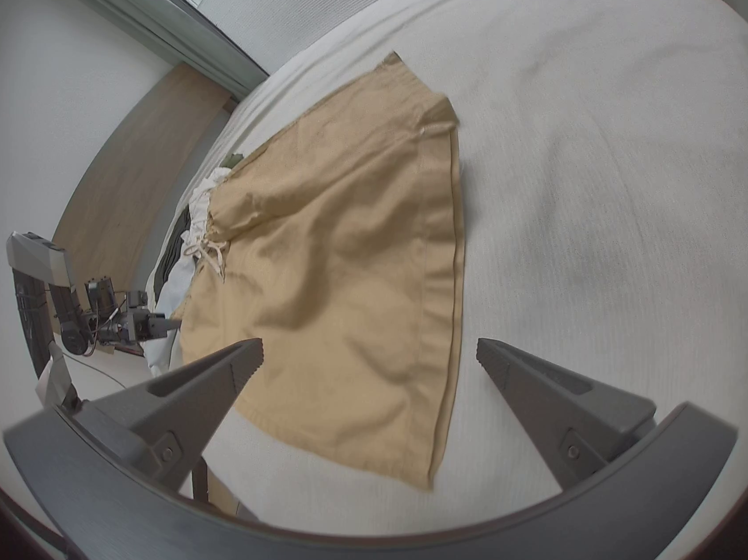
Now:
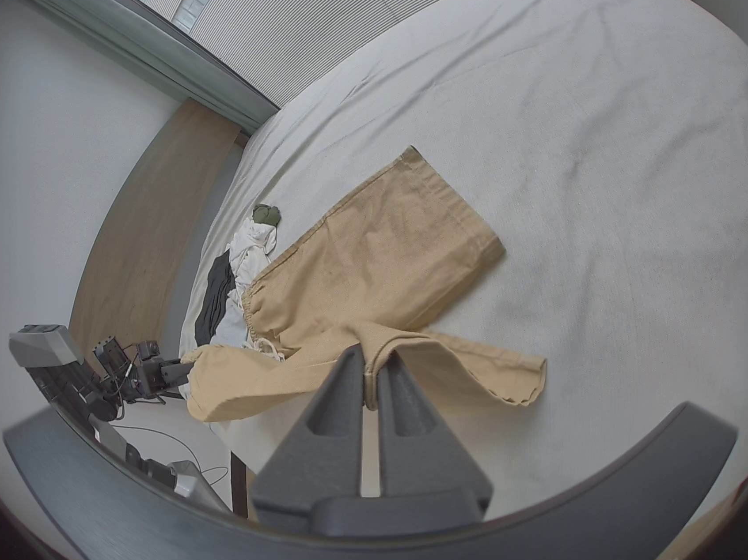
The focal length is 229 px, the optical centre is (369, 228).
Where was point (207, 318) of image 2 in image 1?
[163, 265]
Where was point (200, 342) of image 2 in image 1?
[156, 289]
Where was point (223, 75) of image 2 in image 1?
[218, 39]
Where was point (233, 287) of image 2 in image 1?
[189, 227]
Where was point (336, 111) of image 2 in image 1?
[316, 62]
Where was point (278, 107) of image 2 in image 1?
[269, 74]
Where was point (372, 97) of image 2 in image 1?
[350, 44]
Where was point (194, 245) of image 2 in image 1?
[170, 203]
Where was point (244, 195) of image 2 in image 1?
[222, 151]
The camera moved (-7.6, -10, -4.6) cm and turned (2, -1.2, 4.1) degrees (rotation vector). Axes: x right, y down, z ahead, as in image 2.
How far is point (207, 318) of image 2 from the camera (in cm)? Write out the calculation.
Same point in image 1: (163, 265)
Lens distortion: too large to triangulate
Depth by eye ≈ 54.2 cm
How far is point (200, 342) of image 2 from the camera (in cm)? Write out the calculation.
Same point in image 1: (156, 289)
Lens distortion: too large to triangulate
Depth by eye ≈ 54.2 cm
